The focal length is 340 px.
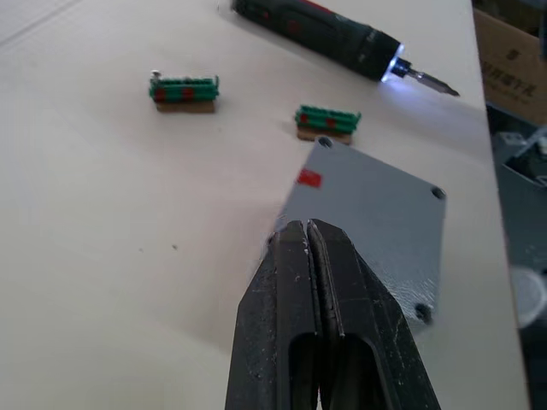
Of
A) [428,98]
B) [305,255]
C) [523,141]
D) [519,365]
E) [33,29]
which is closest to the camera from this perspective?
[305,255]

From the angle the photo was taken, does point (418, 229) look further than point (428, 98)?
No

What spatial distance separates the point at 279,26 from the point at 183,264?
0.244 m

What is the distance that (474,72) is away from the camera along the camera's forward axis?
384 millimetres

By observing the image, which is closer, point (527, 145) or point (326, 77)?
point (326, 77)

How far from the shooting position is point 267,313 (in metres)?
0.062

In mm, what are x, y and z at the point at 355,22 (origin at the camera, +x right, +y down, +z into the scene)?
(73, -164, 302)

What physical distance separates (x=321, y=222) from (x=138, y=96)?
0.212 meters

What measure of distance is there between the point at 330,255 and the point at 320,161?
0.099 meters

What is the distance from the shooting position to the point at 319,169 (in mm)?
162

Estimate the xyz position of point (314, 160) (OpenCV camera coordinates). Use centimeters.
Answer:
(1.9, -2.1, 16.5)

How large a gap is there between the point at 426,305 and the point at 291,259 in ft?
0.281

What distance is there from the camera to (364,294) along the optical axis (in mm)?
64

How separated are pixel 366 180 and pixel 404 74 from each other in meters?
0.201

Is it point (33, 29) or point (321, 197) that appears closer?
point (321, 197)

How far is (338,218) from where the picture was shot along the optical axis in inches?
5.78

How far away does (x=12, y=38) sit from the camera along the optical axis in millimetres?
253

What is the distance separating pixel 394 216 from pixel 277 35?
0.251m

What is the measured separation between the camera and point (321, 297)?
2.59 inches

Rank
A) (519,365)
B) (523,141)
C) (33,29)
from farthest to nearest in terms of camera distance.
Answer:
(523,141) > (33,29) > (519,365)

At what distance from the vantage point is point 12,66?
236 millimetres

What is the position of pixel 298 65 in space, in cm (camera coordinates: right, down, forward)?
(2.2, -12.8, 30.9)

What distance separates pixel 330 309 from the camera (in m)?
0.062
